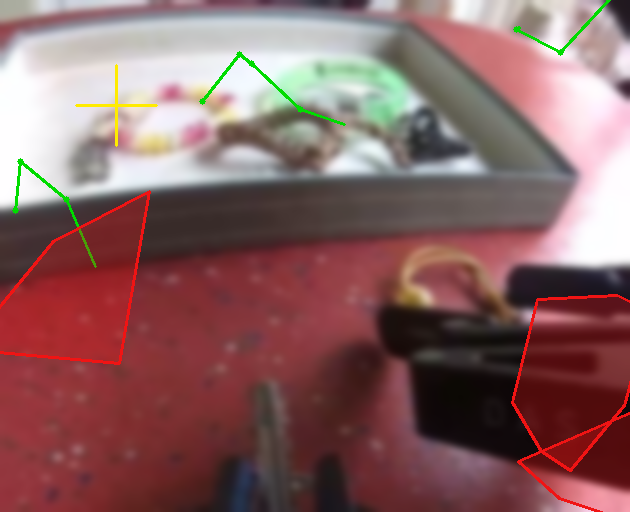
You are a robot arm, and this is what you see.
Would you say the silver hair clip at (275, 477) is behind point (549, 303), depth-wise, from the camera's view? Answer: no
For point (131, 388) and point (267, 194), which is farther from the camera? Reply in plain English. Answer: Point (267, 194) is the farther one.
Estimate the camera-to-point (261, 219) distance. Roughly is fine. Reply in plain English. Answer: Somewhere near 19cm.
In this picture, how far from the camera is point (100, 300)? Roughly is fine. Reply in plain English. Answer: Maybe 17cm.
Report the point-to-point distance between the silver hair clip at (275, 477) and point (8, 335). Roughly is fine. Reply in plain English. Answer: I get 12cm.
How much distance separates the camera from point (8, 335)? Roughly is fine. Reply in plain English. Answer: 16cm or so.
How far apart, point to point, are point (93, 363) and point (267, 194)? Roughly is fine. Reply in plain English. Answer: Approximately 9cm.
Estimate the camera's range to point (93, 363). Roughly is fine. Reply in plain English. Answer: It's 16cm away.
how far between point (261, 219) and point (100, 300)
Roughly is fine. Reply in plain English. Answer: Somewhere around 7cm.
